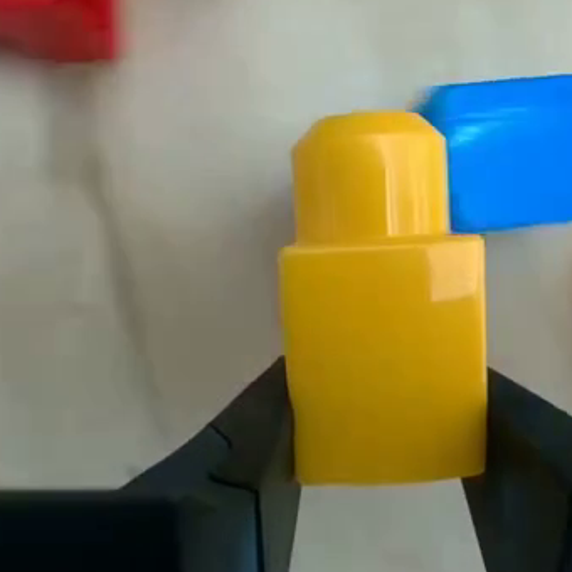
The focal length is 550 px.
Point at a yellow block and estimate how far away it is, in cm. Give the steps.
Pixel: (382, 278)
Edge pixels: (378, 113), (387, 481)
Apparent size = sqrt((387 - 378)^2 + (481 - 113)^2) = 368 px
Real size: about 5.8 cm
Distance from the camera = focal length * real size / apparent size = 550 * 5.8 / 368 = 8.7 cm
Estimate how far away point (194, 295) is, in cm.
14.2
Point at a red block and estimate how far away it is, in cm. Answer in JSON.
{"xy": [46, 17], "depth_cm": 10.7}
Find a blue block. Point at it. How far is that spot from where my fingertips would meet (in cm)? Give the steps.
Where the fingertips would meet: pixel (380, 375), depth: about 10.9 cm
Blue block: pixel (520, 127), depth: about 11.5 cm
Forward = object depth - fingertip depth = 11.5 - 10.9 = 0.6 cm
Right of the fingertips: about 3.0 cm
Down from the fingertips: about -5.2 cm
Straight-line distance = sqrt(forward^2 + right^2 + down^2) = sqrt(0.6^2 + 3.0^2 + (-5.2)^2) = 6.0 cm
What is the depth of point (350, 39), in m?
0.14
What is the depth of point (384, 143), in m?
0.08
